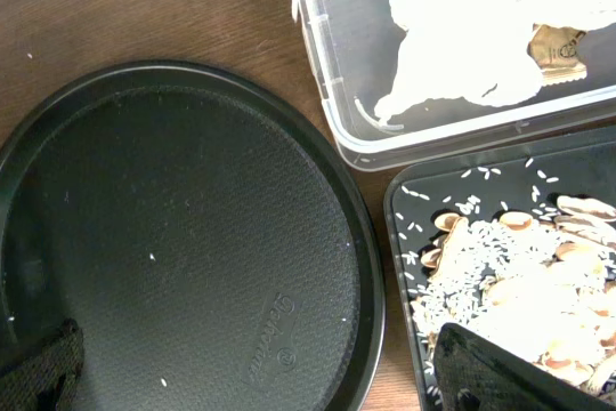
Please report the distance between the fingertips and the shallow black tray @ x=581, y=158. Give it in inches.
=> 10.2 in
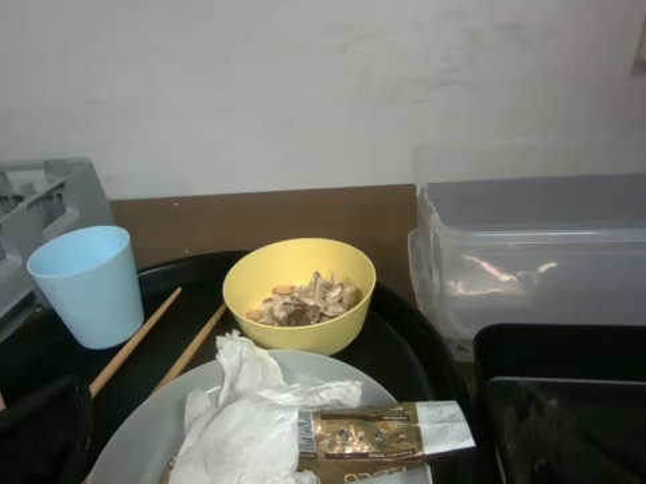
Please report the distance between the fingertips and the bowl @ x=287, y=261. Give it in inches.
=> 11.9 in
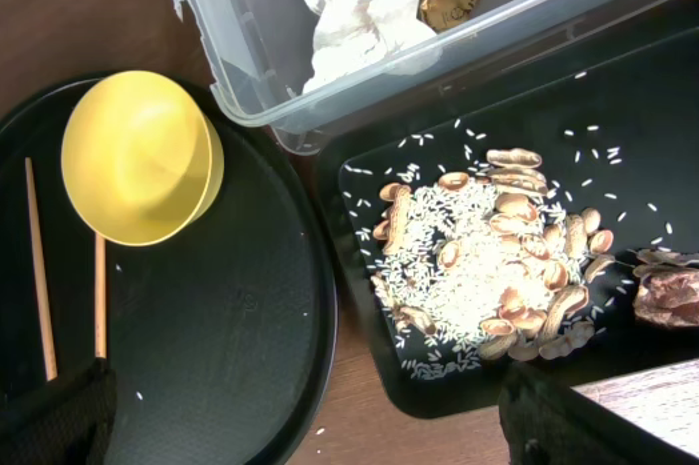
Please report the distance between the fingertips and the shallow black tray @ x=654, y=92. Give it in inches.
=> 11.6 in
